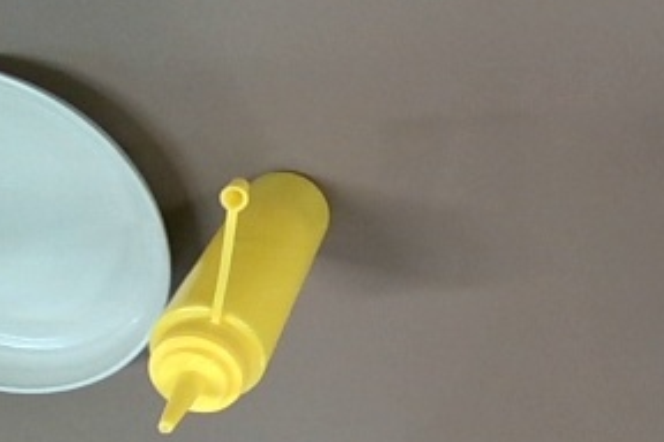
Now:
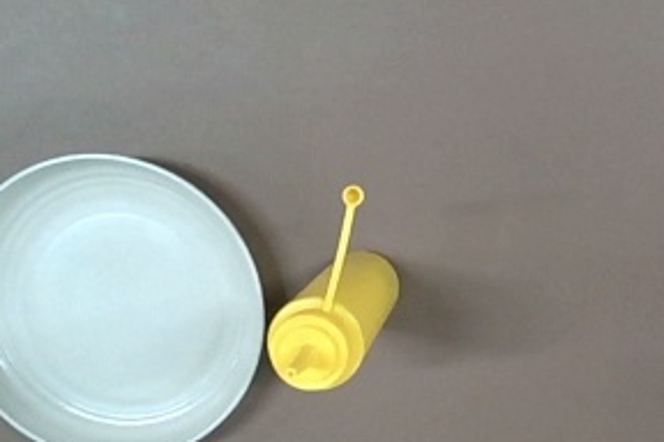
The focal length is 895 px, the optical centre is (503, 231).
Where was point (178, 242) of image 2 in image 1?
[58, 156]
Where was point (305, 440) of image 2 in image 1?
hidden
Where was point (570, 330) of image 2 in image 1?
[534, 262]
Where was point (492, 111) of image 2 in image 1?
[439, 4]
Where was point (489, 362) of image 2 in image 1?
[439, 293]
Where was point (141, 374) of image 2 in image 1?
[39, 297]
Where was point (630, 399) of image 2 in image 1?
[600, 334]
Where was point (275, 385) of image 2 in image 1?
hidden
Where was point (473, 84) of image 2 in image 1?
out of view
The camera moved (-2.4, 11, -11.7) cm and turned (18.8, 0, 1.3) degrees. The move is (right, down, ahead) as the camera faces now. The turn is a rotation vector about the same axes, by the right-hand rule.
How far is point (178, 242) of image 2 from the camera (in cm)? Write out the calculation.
Match in image 1: (58, 156)
Lens distortion: small
Corrected for the turn = (58, 156) rotated by (-18.8, 0, -1.3) degrees = (47, 465)
Parallax in y = 465 − 242 = 223 px
Pixels from centre = 465 − 231 = 234 px
Depth = (focal length × move down − pixels from centre × move ahead) ÷ parallax = (895 × 11 − 234 × (-11.7)) ÷ 223 = (9845 − (-2737.8)) ÷ 223 = 12582.8 ÷ 223 = 56.4 cm
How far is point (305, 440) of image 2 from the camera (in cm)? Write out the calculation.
Match in image 1: hidden, so can't triangulate
Estimated depth ≈ 59.0 cm
